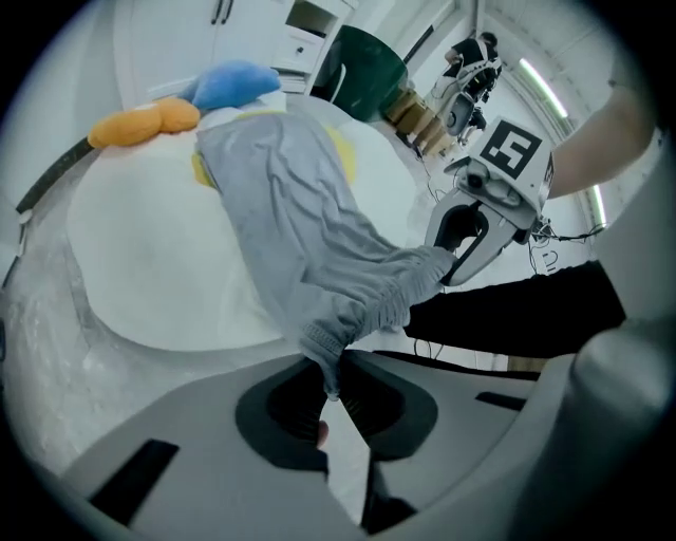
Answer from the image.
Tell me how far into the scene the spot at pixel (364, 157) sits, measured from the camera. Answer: Maybe 35.5 cm.
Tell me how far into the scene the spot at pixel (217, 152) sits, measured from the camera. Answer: Maybe 18.2 cm.
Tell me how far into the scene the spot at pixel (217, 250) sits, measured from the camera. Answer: Maybe 16.8 cm.
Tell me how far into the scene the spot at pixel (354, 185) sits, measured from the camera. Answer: Maybe 30.9 cm.
